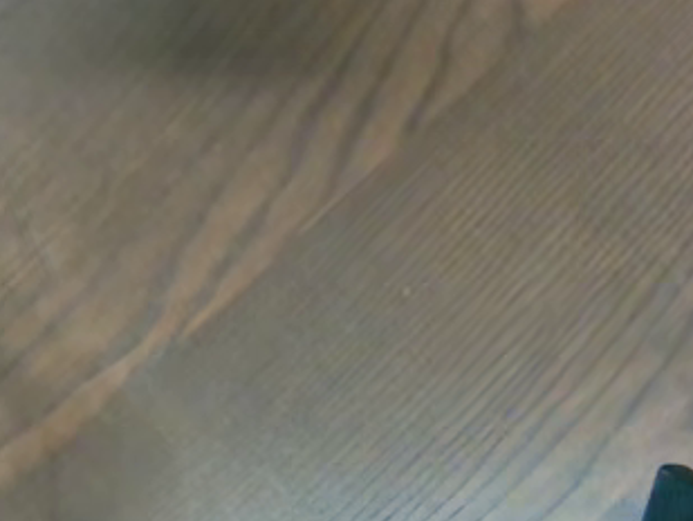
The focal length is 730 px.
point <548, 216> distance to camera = 13.4 inches
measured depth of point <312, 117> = 13.9 inches
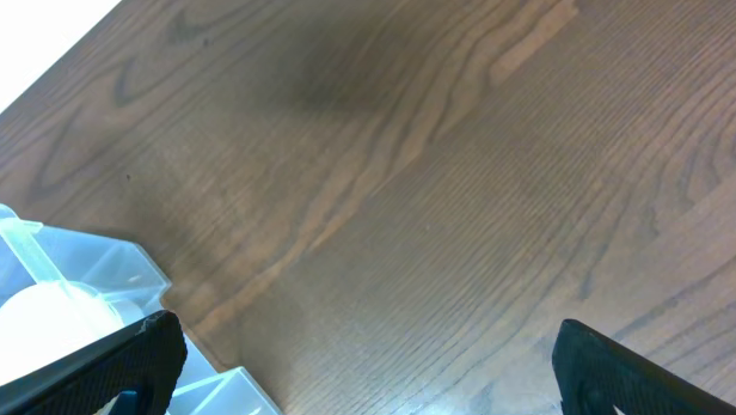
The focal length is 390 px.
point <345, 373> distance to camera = 13.1 inches
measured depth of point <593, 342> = 3.1 inches
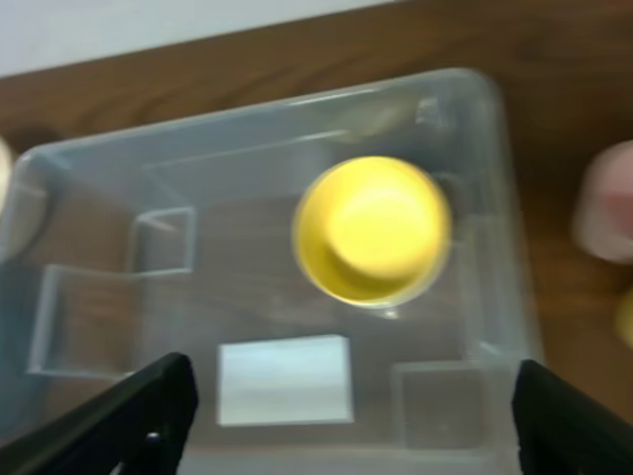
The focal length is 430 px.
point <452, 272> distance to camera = 14.5 inches
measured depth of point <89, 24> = 20.3 inches
